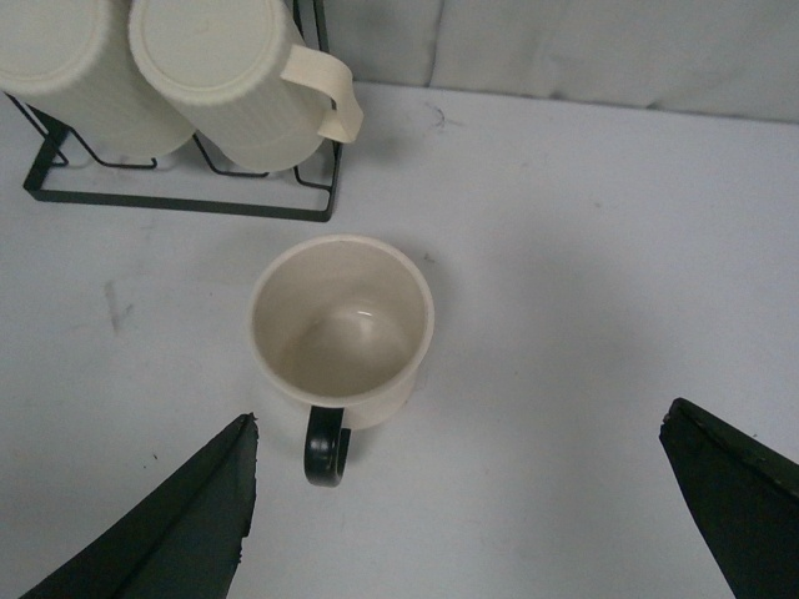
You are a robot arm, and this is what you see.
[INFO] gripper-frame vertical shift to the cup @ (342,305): down by 10.2 cm
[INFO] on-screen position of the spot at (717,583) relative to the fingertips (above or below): below
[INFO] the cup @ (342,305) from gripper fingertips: 24.8 cm
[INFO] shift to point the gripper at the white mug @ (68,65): left by 16.0 cm / up by 5.2 cm
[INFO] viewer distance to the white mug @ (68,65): 22.4 cm
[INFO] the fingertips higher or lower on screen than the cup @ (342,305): lower
